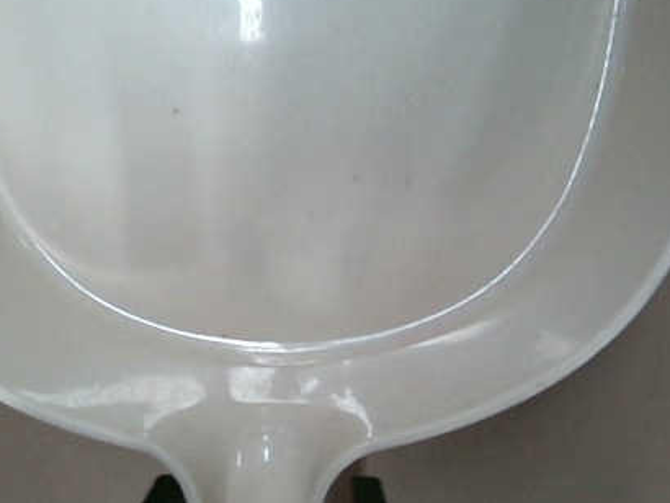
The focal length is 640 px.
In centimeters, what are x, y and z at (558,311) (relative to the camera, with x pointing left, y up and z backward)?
(-6.2, -1.7, -17.9)

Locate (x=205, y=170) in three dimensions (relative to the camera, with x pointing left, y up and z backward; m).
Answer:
(0.042, 0.026, -0.206)

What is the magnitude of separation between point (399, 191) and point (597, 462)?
0.352ft

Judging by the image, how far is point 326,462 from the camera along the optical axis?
14.9cm

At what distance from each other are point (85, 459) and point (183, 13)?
150 mm

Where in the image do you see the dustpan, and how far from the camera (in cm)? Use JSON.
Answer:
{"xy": [268, 144], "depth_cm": 20.6}

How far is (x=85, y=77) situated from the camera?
0.673ft

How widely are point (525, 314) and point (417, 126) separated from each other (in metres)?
0.07

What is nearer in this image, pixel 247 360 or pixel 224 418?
pixel 224 418

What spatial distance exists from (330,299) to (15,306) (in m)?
0.09

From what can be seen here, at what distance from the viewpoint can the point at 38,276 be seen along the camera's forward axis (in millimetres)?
192

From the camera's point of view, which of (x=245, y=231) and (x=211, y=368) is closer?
(x=211, y=368)

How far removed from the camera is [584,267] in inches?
7.28

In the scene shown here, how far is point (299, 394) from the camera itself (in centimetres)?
17.4

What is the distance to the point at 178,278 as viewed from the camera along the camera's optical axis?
0.672 feet

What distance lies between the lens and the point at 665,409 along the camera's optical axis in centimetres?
20.0

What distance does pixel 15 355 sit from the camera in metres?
0.16

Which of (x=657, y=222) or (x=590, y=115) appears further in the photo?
(x=590, y=115)
